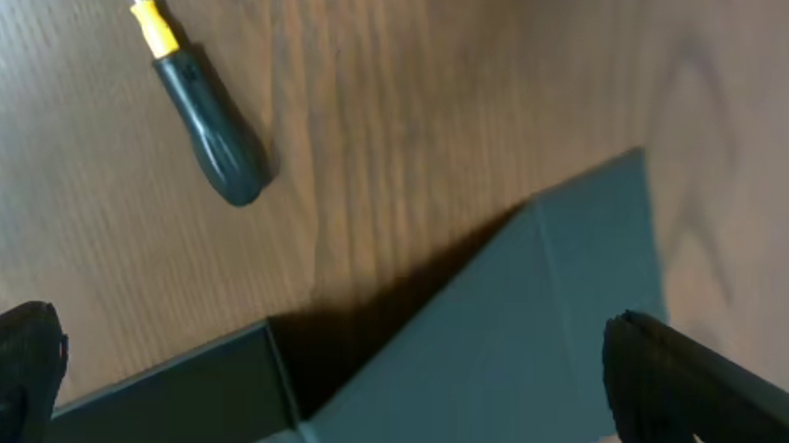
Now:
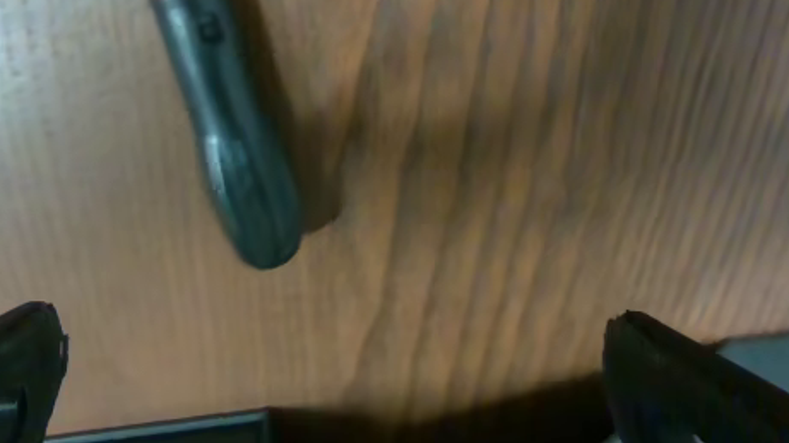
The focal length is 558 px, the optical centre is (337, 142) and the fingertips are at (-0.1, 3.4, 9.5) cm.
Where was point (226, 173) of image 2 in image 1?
[212, 148]
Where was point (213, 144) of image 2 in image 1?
[201, 134]
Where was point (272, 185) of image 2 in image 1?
[238, 151]
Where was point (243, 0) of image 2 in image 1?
[200, 55]
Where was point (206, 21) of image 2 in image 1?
[185, 69]
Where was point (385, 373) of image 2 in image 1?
[334, 272]
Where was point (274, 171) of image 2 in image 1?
[238, 144]
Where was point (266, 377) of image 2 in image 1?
[259, 293]
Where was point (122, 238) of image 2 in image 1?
[152, 215]
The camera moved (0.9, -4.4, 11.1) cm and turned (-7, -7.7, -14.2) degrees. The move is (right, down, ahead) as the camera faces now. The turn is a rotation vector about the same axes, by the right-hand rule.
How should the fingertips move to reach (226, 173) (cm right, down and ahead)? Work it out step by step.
Same point in image 1: (212, 148)
Lens distortion: small
Without the rotation = (212, 148) rotated by (7, 7.7, 14.2) degrees = (298, 59)
Shift in y = 59 - 173 = -114 px
Pixels from centre = 59 - 142 = -83 px
Depth = (focal length * move down - pixels from centre * move ahead) / shift = (558 * (-4.4) - (-83) * 11.1) / (-114) = (-2455.2 - (-921.3)) / (-114) = -1533.9 / (-114) = 13.5 cm
Right of the camera = (x - centre x) * depth / focal length = (226 - 337) * 13.5 / 558 = -2.7 cm
Down from the camera = (y - centre y) * depth / focal length = (173 - 142) * 13.5 / 558 = 0.8 cm
From the fingertips = (right, down, depth) - fingertips = (-2.7, 0.8, 13.5) - (-0.1, 3.4, 9.5) = (-2.6, -2.6, 4.0) cm
Would closing now pinch that exact spot? no
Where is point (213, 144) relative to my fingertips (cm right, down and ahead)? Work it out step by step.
Same point in image 1: (201, 134)
Lens distortion: small
Without the rotation = (201, 134) rotated by (7, 7.7, 14.2) degrees = (291, 43)
Shift in y = 43 - 144 = -101 px
Pixels from centre = 43 - 142 = -99 px
Depth = (focal length * move down - pixels from centre * move ahead) / shift = (558 * (-4.4) - (-99) * 11.1) / (-101) = (-2455.2 - (-1098.9)) / (-101) = -1356.3 / (-101) = 13.4 cm
Right of the camera = (x - centre x) * depth / focal length = (213 - 337) * 13.4 / 558 = -3.0 cm
Down from the camera = (y - centre y) * depth / focal length = (144 - 142) * 13.4 / 558 = 0.0 cm
From the fingertips = (right, down, depth) - fingertips = (-3.0, 0.0, 13.4) - (-0.1, 3.4, 9.5) = (-2.9, -3.4, 3.9) cm
Would closing now pinch that exact spot? no
